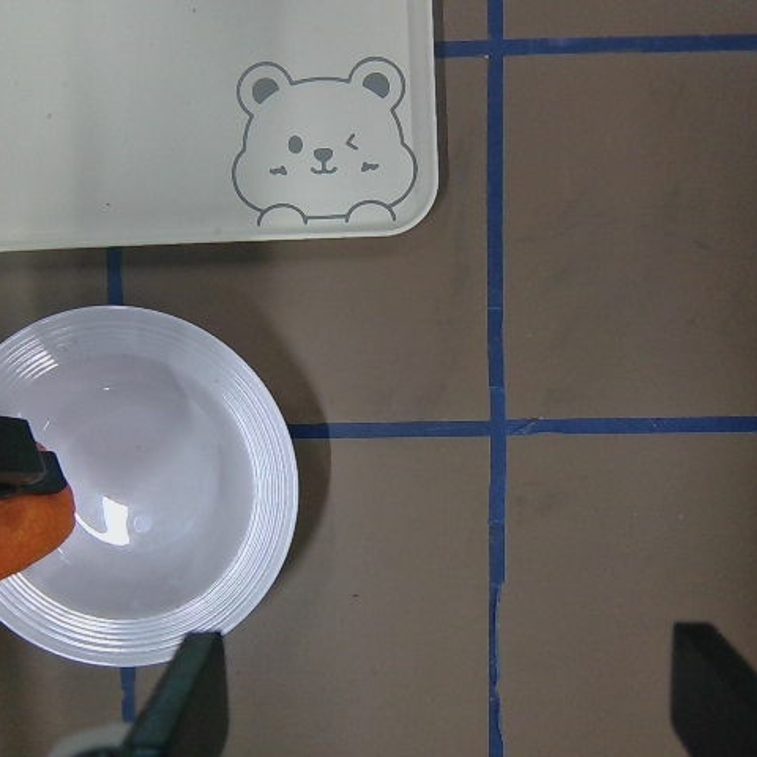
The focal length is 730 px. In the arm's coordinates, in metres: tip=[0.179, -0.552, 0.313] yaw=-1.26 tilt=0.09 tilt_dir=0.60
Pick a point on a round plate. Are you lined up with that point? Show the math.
Round plate: pixel (167, 434)
Spot straight below the gripper: (424, 467)
Error right in the image ≈ -0.162 m
Error up in the image ≈ 0.024 m
Image right, in the arm's axes = (cos(yaw), sin(yaw)) = (cos(-1.26), sin(-1.26)) = (0.306, -0.952)
Image up, in the arm's axes = (-sin(yaw), cos(yaw)) = (0.952, 0.306)
Move = error right × image right + error up × image up = -0.162 × (0.306, -0.952) + 0.024 × (0.952, 0.306) = (-0.027, 0.162) m
New position = tip + move = (0.179, -0.552) + (-0.027, 0.162) = (0.152, -0.390) m
Distance to move = √((-0.027)² + 0.162²) = 0.164 m
Lined up (within 0.02 m)? 0.164 ≥ 0.02, so no
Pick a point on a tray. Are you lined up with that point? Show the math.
Tray: pixel (65, 122)
Spot straight below the gripper: (424, 467)
Error right in the image ≈ -0.220 m
Error up in the image ≈ 0.222 m
Image right, in the arm's axes = (cos(yaw), sin(yaw)) = (cos(-1.26), sin(-1.26)) = (0.306, -0.952)
Image up, in the arm's axes = (-sin(yaw), cos(yaw)) = (0.952, 0.306)
Move = error right × image right + error up × image up = -0.220 × (0.306, -0.952) + 0.222 × (0.952, 0.306) = (0.144, 0.277) m
New position = tip + move = (0.179, -0.552) + (0.144, 0.277) = (0.323, -0.275) m
Distance to move = √(0.144² + 0.277²) = 0.312 m
Lined up (within 0.02 m)? 0.312 ≥ 0.02, so no
